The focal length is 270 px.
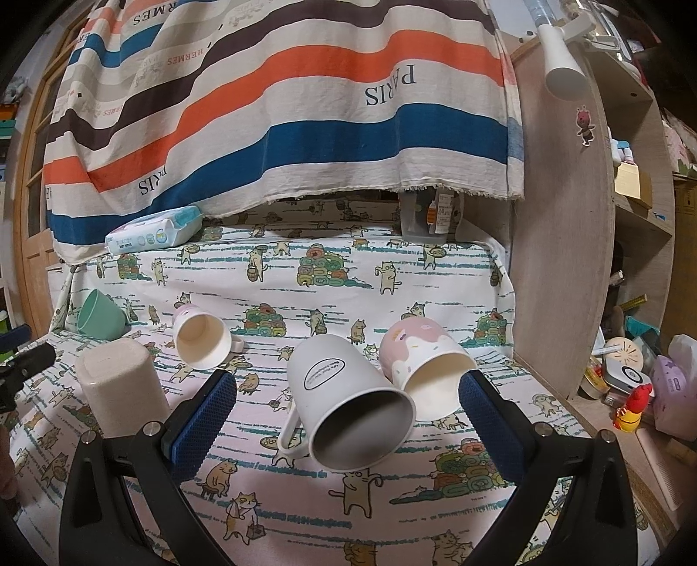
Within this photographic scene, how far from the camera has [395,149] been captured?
0.337 meters

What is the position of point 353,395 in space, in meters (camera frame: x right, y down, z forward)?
(0.003, 0.063, 0.159)

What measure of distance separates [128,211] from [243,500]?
24.60 inches

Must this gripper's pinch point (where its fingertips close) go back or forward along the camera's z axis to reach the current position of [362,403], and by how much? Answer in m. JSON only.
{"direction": "forward", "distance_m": 0.098}

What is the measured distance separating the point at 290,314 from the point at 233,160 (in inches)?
10.96

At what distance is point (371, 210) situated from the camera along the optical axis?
1.715ft

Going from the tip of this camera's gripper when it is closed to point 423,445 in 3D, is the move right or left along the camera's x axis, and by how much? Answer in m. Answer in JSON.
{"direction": "right", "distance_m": 0.066}

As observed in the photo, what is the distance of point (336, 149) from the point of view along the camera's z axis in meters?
0.342

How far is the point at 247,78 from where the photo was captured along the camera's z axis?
317mm

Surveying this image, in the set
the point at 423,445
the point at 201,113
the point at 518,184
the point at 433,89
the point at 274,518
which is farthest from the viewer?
the point at 201,113

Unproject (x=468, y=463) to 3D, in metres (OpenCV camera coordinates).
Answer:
(0.102, 0.144, 0.178)

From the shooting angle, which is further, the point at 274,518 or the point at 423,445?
the point at 423,445

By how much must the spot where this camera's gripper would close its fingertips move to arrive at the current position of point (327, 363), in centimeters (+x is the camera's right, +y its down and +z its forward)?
(-1.7, 1.7, 7.3)

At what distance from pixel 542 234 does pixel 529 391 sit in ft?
0.691

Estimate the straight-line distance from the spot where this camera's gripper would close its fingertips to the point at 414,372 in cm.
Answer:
10.6

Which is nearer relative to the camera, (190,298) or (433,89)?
(433,89)

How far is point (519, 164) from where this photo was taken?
11.51 inches

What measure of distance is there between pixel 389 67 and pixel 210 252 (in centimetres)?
40.9

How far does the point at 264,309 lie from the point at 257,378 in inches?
5.30

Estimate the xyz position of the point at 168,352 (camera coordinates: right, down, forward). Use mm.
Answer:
(-278, 90, 340)

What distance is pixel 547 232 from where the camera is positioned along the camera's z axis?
11.12 inches

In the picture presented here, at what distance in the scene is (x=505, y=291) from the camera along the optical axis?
1.241 ft

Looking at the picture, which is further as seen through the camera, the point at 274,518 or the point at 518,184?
the point at 518,184

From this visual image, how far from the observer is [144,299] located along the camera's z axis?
40.4 centimetres

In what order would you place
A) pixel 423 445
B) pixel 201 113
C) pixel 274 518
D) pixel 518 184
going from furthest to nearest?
pixel 201 113, pixel 518 184, pixel 423 445, pixel 274 518

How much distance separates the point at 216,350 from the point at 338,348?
0.690ft

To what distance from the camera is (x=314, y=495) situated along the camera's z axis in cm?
15.4
